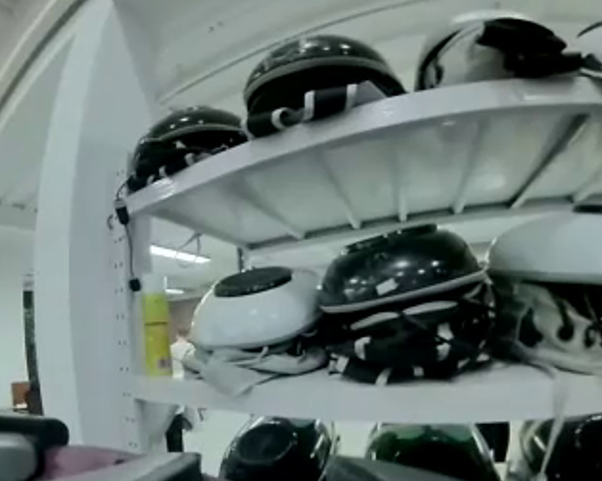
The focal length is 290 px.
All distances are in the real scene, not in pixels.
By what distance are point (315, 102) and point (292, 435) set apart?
2.441 feet

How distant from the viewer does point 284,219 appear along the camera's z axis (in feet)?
2.94

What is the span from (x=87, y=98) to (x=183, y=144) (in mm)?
363

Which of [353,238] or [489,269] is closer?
[489,269]

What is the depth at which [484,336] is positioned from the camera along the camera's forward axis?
376 mm

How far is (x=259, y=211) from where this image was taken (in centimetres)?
77.9

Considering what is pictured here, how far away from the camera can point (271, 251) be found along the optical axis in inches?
43.67

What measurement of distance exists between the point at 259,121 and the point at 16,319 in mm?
4195

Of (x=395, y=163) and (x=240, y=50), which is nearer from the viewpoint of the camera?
(x=395, y=163)

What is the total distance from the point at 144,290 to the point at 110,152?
392mm

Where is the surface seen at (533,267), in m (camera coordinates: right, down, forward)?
(0.362, 0.024, 0.397)

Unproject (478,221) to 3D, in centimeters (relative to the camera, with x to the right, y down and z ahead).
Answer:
(57.6, -8.1, 90.4)

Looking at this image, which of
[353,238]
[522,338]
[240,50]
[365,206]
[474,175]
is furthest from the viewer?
[240,50]

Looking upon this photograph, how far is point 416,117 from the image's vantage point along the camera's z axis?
1.387 feet

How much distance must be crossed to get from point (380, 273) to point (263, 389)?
0.25 meters

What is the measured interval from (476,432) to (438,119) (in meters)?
0.65

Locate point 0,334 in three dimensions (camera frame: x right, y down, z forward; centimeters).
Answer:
(-362.5, 92.8, 230.4)

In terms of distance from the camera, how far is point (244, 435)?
0.67 meters

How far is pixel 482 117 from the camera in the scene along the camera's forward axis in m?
0.41

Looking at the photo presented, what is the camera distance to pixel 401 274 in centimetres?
39.1

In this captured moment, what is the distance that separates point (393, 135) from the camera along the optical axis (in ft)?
1.49

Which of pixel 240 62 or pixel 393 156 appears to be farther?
pixel 240 62

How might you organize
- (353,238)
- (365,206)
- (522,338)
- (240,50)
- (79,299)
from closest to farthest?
(522,338)
(79,299)
(365,206)
(353,238)
(240,50)
